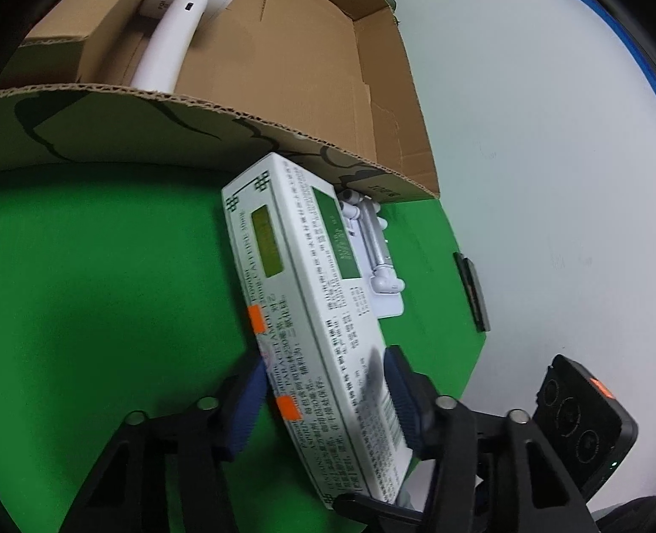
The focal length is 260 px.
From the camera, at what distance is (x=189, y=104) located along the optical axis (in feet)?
0.233

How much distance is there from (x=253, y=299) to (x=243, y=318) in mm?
20

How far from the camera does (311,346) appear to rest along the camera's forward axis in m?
0.102

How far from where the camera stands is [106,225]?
8.5cm

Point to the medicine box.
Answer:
[315,329]

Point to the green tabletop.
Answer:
(94, 286)

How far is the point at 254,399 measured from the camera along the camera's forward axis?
0.090 meters

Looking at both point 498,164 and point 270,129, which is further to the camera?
point 498,164

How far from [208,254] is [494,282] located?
74.1cm

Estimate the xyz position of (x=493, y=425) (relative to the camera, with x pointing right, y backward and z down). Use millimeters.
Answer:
(58, -64, 54)

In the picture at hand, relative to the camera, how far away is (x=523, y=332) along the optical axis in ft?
1.894

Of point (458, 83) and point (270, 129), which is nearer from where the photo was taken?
point (270, 129)

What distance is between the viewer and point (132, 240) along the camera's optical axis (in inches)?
3.68

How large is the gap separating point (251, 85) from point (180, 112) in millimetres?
129

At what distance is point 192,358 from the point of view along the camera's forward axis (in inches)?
3.93

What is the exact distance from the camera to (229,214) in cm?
12.4

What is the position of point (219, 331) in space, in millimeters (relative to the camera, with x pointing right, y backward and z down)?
(-52, -115, 31)

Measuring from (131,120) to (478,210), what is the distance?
0.784 m

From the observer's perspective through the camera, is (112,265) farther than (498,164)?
No
